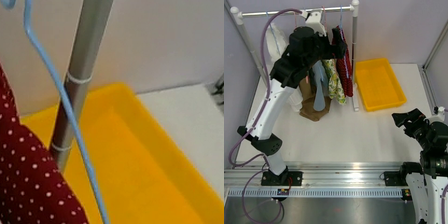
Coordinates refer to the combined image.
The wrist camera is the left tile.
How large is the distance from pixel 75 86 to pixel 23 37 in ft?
0.92

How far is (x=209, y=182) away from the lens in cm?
75.8

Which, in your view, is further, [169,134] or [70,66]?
[169,134]

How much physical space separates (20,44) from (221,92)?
0.52 metres

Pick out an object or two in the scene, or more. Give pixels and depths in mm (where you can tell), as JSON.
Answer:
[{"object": "blue hanger", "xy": [83, 152]}, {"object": "red dotted skirt", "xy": [16, 170], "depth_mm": 305}]

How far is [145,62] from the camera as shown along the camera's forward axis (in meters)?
0.79

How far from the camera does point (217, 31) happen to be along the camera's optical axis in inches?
31.59

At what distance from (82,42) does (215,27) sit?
0.53 metres

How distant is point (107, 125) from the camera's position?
770 millimetres

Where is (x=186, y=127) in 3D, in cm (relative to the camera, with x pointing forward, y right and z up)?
(82.3, 14.7, -3.2)

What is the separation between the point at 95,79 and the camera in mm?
757

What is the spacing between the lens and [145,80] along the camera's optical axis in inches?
32.84

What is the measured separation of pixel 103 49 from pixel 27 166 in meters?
0.42

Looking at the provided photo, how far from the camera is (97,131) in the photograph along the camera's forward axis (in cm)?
75.6

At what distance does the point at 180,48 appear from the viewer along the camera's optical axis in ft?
2.61

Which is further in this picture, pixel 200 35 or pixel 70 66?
pixel 200 35

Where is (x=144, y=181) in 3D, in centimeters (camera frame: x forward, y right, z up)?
(71.8, 5.7, -12.0)
